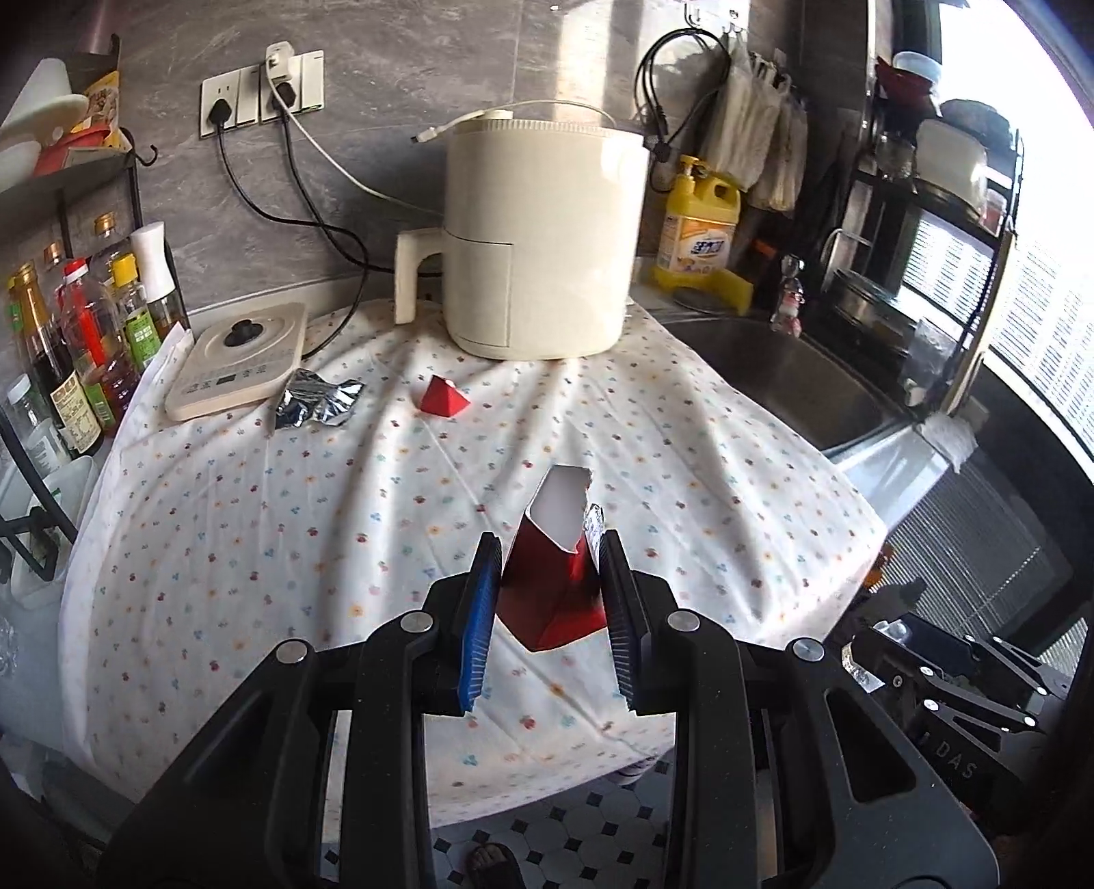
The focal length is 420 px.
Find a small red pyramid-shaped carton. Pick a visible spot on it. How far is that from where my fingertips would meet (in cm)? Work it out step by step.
Where the fingertips would meet: at (545, 547), depth ~ 13.1 cm
Small red pyramid-shaped carton: at (442, 399), depth ~ 35.9 cm
Ahead = object depth - fingertip depth = 35.9 - 13.1 = 22.8 cm
Right of the fingertips ~ -9.0 cm
Down from the fingertips ~ -6.8 cm
Distance = sqrt(ahead**2 + right**2 + down**2) = sqrt(22.8**2 + (-9.0)**2 + (-6.8)**2) = 25.4 cm
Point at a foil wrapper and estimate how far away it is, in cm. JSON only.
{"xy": [309, 396], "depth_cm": 33.8}
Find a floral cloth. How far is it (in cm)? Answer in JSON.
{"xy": [225, 538], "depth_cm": 24.2}
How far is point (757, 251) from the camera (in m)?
0.694
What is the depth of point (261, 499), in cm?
27.5
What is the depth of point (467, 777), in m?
0.164
